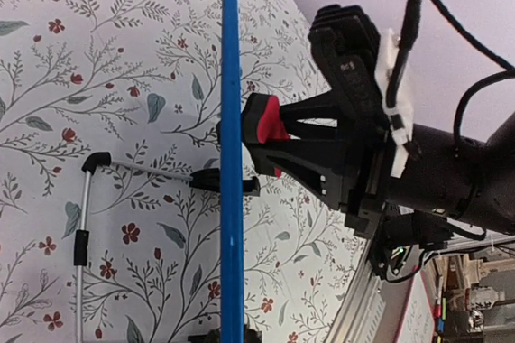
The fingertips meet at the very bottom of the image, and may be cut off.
In the wrist camera frame, the gripper points at the blue strip at pixel [230, 139] by going up.
Counting only the direction the gripper points, the blue strip at pixel [230, 139] is ahead of the jaw tips by 2 centimetres.
